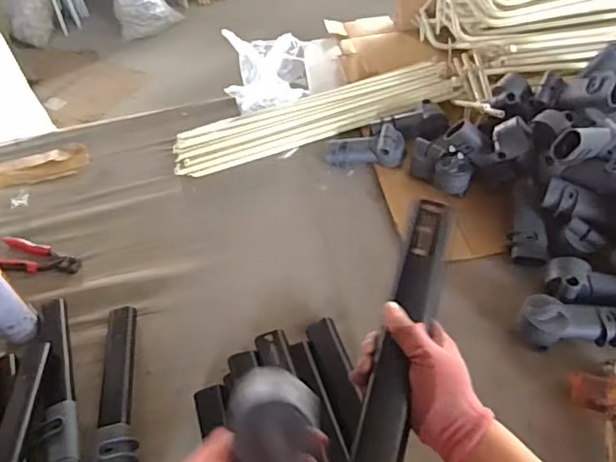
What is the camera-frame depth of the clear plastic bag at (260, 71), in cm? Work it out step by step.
Opposite edges: (224, 89), (308, 89)
True span across the line of sight ≈ 20.0 cm
Span in the image = 308 - 224 = 84 px
Focal length ≈ 550 px
Distance from the camera = focal length * true span / span in the image = 550 * 20.0 / 84 = 131.0 cm
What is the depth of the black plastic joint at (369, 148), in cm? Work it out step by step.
Opposite edges: (326, 148), (405, 150)
True span across the line of sight ≈ 16.3 cm
Span in the image = sqrt((405 - 326)^2 + (150 - 148)^2) = 79 px
Distance from the camera = focal length * true span / span in the image = 550 * 16.3 / 79 = 113.5 cm
